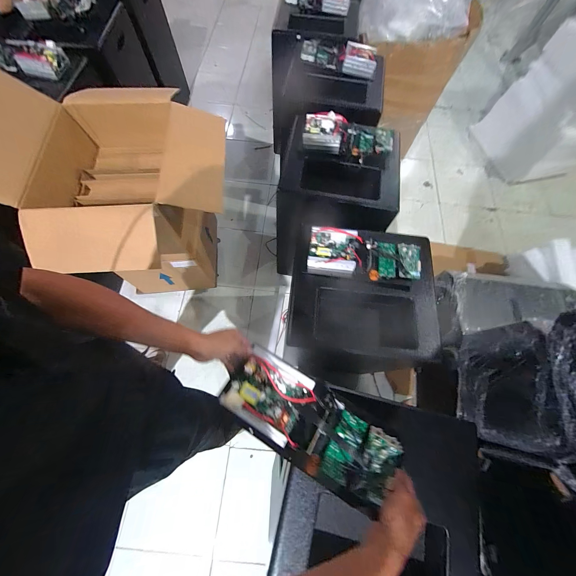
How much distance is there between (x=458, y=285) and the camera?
1.097 meters

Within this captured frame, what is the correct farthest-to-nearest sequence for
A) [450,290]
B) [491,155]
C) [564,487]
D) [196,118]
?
[491,155], [450,290], [196,118], [564,487]

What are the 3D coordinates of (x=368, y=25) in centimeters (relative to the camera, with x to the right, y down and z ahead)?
(41.0, -134.1, 125.5)

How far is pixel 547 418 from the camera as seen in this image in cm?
63.5

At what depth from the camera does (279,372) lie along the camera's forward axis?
1.505ft

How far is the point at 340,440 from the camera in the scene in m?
0.420

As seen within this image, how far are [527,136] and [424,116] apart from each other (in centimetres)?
68.5

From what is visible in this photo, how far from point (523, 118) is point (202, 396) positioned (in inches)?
94.80

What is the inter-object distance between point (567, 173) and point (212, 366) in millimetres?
2600

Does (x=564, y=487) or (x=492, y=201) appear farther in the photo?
(x=492, y=201)

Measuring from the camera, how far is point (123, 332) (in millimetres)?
390

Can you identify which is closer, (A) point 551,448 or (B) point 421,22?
(A) point 551,448

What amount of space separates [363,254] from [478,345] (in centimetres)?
58.7

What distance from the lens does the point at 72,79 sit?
38.94 inches

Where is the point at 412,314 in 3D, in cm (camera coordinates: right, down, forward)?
(36.1, 7.6, 71.2)

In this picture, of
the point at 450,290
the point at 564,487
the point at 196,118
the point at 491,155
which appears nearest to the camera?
the point at 564,487

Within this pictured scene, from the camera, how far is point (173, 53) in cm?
157.2

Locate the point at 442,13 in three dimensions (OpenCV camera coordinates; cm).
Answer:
(69.9, -123.7, 110.9)

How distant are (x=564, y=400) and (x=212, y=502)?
1340 mm

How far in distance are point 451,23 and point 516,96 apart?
892 millimetres

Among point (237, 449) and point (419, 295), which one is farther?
point (237, 449)

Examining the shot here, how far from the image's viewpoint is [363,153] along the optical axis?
0.876 m

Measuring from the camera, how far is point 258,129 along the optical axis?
1806 millimetres
